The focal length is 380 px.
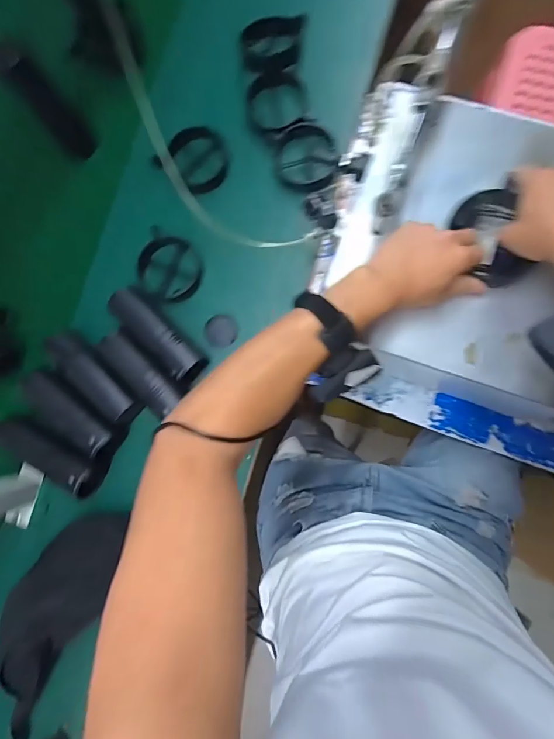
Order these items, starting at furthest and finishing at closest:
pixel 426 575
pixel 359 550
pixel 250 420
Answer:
1. pixel 359 550
2. pixel 426 575
3. pixel 250 420

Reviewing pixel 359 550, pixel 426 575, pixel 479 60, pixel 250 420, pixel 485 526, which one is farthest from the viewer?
pixel 479 60

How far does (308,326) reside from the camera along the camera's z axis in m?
0.32

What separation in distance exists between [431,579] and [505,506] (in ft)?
0.70

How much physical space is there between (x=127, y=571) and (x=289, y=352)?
0.19m

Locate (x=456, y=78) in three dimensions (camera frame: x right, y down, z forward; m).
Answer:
(0.522, -0.848, 1.097)

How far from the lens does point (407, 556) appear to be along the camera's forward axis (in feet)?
1.35

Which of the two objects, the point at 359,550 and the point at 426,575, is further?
the point at 359,550

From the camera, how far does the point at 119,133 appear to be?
0.70m

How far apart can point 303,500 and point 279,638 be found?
168mm

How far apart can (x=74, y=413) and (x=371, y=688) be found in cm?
48.1

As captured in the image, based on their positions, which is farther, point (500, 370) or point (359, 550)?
point (359, 550)

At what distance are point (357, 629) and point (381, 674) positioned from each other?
6.1 centimetres

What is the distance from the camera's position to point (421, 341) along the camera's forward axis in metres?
0.41

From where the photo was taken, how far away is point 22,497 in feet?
1.90

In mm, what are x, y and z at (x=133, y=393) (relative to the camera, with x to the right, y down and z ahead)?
(-207, 35, 542)

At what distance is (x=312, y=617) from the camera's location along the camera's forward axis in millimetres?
382

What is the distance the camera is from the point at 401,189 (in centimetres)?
42.7

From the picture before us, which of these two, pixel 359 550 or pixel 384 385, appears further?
pixel 384 385

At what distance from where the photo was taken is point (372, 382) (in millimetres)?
561

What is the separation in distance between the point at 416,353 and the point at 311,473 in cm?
27.0

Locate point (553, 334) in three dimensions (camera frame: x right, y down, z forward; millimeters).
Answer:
(229, -29, 312)

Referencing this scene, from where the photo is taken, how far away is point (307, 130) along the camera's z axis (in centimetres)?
58.4
